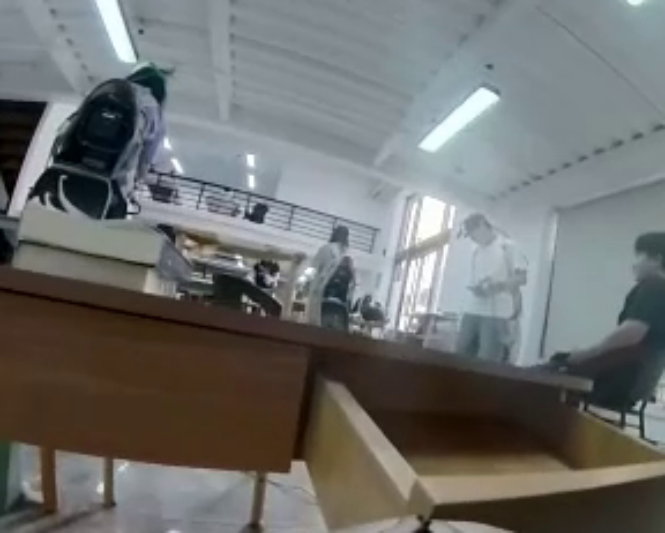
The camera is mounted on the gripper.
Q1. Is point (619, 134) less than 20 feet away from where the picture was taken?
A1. yes

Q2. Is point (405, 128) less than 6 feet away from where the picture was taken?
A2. no

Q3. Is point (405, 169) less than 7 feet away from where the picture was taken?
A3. no

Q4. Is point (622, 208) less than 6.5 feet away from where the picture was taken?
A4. no

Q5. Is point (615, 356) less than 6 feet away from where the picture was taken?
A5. yes

